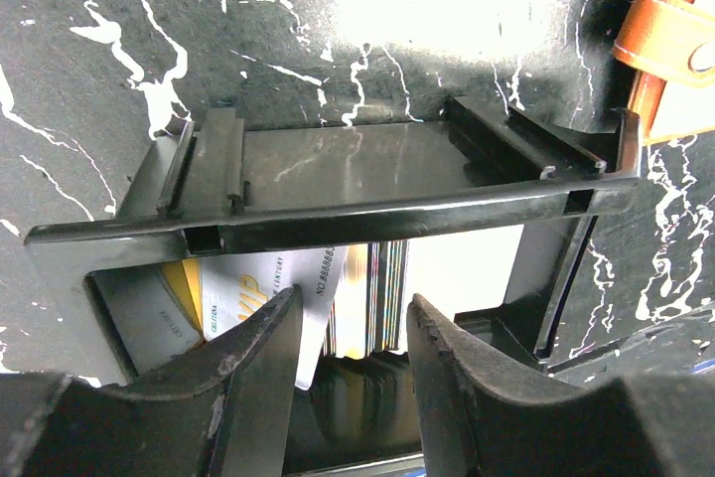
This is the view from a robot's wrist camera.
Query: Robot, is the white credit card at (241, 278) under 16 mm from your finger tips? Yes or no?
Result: No
